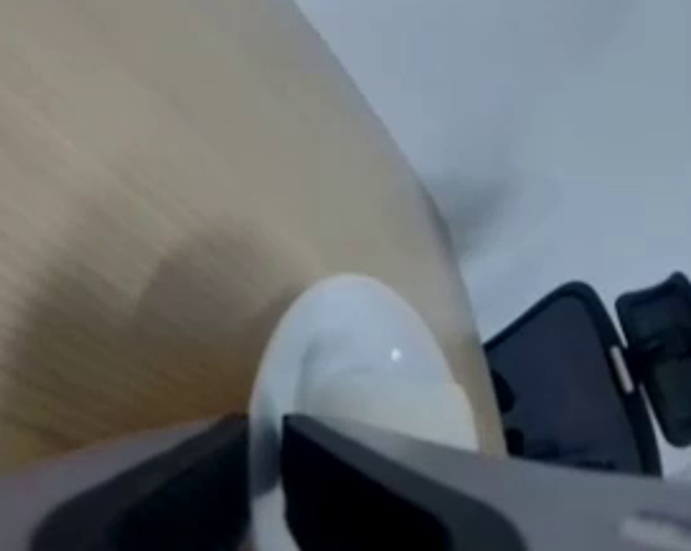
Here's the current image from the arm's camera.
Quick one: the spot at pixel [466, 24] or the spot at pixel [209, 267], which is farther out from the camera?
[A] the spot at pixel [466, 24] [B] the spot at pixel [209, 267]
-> A
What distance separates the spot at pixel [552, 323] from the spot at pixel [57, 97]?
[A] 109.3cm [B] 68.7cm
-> A
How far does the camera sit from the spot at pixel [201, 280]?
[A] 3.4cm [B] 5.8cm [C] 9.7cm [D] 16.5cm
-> D
